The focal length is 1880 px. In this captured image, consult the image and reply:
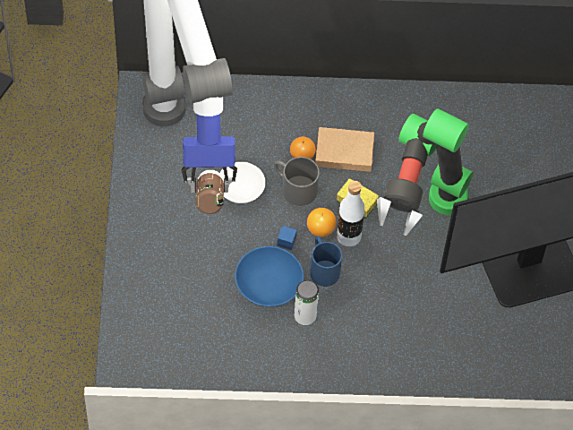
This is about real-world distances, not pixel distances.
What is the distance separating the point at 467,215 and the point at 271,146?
70.2cm

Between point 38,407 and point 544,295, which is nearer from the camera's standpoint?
point 544,295

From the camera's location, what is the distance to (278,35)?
15.725 ft

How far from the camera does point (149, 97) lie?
15.283 ft

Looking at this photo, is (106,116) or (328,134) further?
(106,116)

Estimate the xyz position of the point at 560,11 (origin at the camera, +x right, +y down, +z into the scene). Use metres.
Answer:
(0.685, -0.509, 4.687)

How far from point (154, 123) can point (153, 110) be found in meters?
0.033

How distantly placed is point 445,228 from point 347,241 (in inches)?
9.88

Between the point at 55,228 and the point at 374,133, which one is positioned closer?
the point at 374,133

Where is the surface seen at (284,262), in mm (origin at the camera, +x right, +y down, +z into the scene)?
(-5, 114, 4548)

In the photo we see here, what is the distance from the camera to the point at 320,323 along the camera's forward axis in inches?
176.58

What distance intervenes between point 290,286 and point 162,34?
2.227ft

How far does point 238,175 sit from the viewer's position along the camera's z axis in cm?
468.3

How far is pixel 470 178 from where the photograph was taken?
4595 mm

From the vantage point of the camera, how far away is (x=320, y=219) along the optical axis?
4561 millimetres

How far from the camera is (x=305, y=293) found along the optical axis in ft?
14.350

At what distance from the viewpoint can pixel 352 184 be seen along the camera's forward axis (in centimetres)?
441.9
